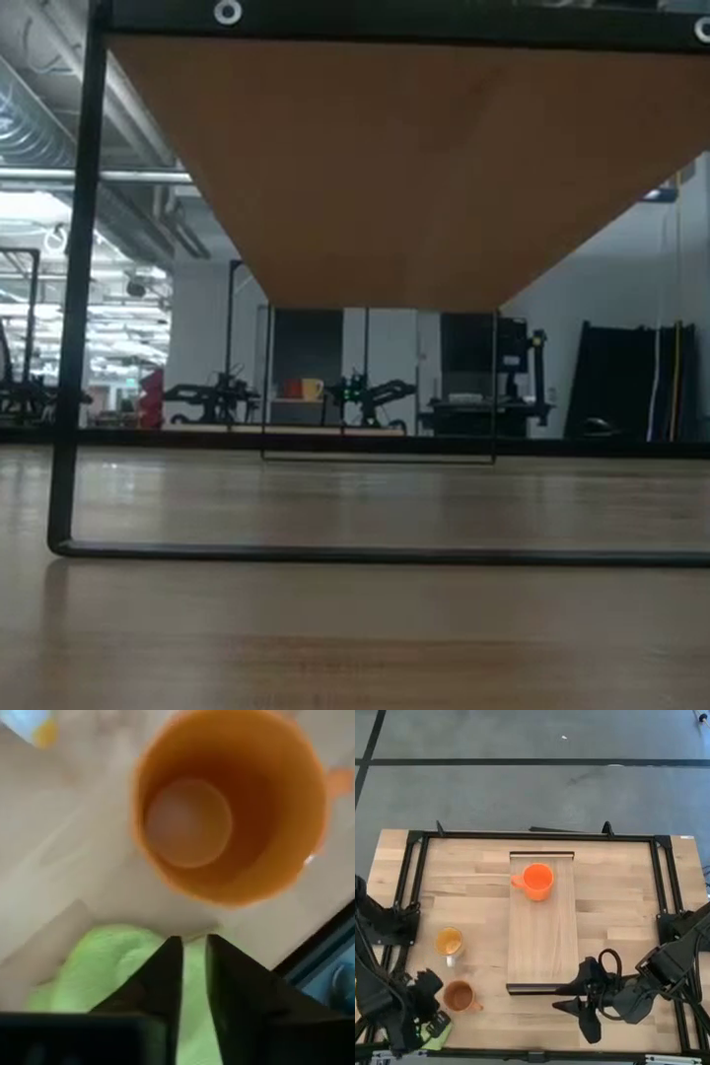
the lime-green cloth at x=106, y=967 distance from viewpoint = 0.213m
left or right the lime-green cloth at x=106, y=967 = Left
